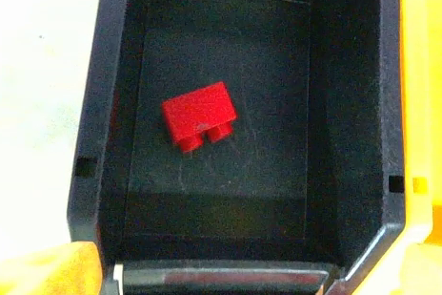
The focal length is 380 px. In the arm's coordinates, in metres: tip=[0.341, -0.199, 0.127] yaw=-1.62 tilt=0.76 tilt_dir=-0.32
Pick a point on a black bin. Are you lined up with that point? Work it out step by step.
Black bin: pixel (104, 83)
Spot straight below the gripper: (199, 218)
Gap right in the image ~ -0.043 m
Gap up in the image ~ 0.047 m
Image right, in the arm's axes = (cos(yaw), sin(yaw)) = (cos(-1.62), sin(-1.62)) = (-0.049, -0.999)
Image up, in the arm's axes = (-sin(yaw), cos(yaw)) = (0.999, -0.049)
Move = gap right * image right + gap up * image up = -0.043 * (-0.049, -0.999) + 0.047 * (0.999, -0.049) = (0.049, 0.041) m
Target = tip + move = (0.341, -0.199) + (0.049, 0.041) = (0.390, -0.158) m
Distance to move = sqrt(0.049**2 + 0.041**2) = 0.064 m
Lined up (within 0.02 m)? 0.064 >= 0.02, so no
